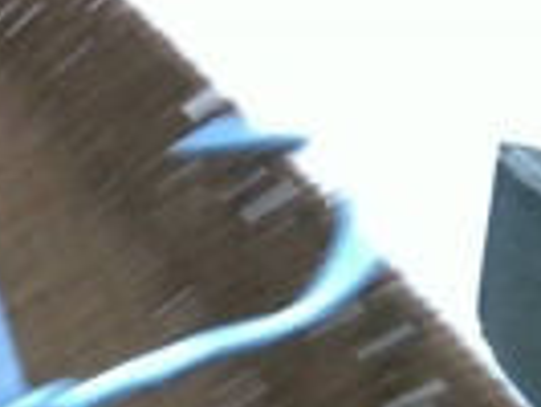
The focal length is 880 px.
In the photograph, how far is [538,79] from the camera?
1.378 feet

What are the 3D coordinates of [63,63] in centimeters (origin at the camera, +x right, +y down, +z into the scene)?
(-7.4, -5.0, 30.6)

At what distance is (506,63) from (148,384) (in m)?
0.237

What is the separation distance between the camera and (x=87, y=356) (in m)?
0.287

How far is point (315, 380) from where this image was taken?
0.255 meters

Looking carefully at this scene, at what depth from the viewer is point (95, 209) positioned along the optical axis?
1.060 feet

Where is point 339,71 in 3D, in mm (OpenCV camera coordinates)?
(30, -60, 408)

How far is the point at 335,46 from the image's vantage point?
0.419m

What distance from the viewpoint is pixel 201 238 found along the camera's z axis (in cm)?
27.9

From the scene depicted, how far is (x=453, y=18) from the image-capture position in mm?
445

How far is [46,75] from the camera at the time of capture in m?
0.323

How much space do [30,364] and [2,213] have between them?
0.066 m

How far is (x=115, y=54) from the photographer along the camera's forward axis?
0.270m

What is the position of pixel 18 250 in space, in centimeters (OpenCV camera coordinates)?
(-9.1, 1.7, 31.0)

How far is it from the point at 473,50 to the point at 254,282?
0.212 meters
